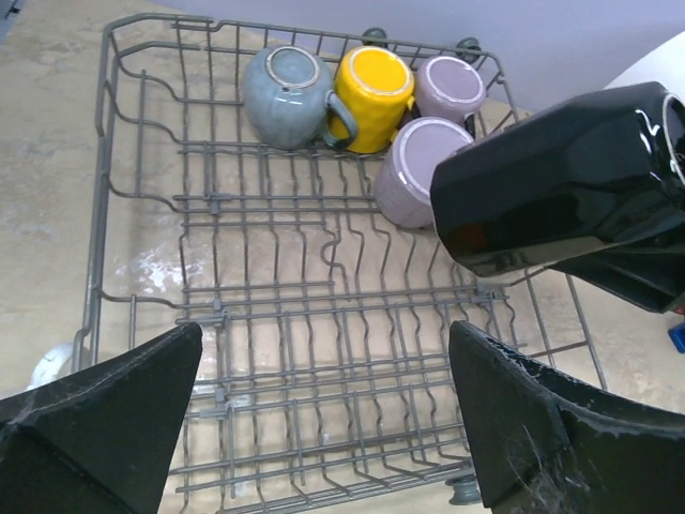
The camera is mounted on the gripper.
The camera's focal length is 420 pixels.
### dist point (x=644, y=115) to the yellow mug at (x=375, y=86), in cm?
30.4 centimetres

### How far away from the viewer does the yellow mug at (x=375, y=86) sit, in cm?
43.1 centimetres

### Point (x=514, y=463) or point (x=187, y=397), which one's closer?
Point (x=514, y=463)

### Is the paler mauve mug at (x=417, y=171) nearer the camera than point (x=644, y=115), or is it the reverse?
Point (x=644, y=115)

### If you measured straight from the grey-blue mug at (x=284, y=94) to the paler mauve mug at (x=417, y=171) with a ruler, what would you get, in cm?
15.0 centimetres

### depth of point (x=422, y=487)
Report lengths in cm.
39.6 centimetres

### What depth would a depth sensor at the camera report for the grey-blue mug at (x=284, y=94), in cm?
40.3 centimetres

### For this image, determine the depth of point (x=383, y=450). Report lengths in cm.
39.3 centimetres

